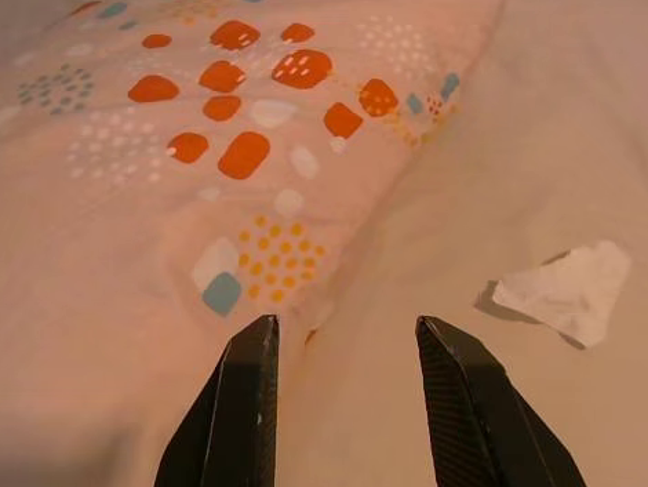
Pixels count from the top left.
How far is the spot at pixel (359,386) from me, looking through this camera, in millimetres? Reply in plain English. The spot at pixel (359,386) is at a depth of 390 millimetres.
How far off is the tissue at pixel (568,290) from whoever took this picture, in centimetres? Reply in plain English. In camera coordinates, the tissue at pixel (568,290) has a depth of 43.4 centimetres.
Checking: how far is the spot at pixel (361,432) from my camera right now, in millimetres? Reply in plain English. Measured from the camera, the spot at pixel (361,432) is 372 millimetres away.
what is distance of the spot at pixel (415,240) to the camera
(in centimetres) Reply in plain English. Relative to the camera, the spot at pixel (415,240) sits at a depth of 47.0 centimetres.
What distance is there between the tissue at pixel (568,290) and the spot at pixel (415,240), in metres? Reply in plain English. Between the tissue at pixel (568,290) and the spot at pixel (415,240), the distance is 0.123 metres.
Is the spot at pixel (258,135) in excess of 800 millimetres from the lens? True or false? False.
